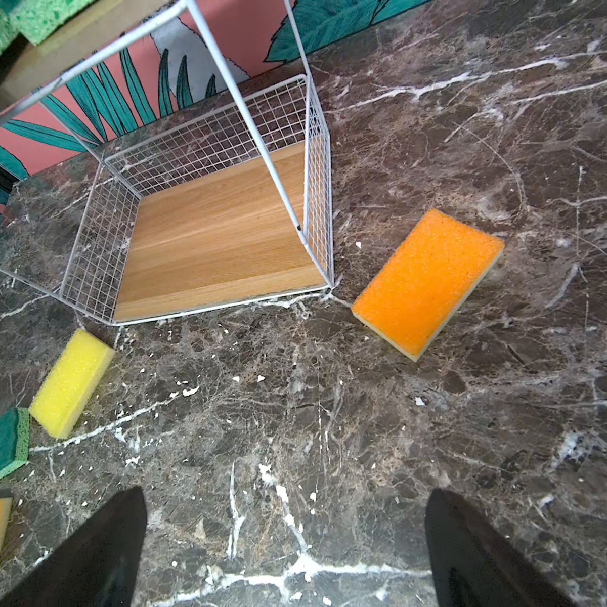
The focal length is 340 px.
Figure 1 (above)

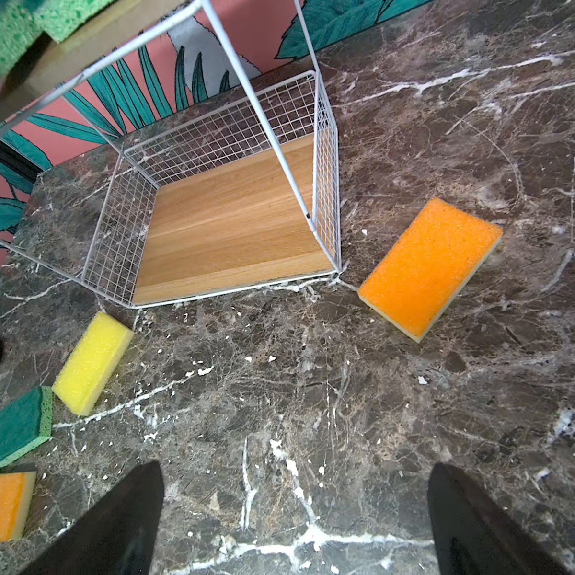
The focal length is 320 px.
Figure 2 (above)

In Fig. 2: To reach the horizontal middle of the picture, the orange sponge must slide left.
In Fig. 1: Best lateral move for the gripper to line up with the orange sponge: right.
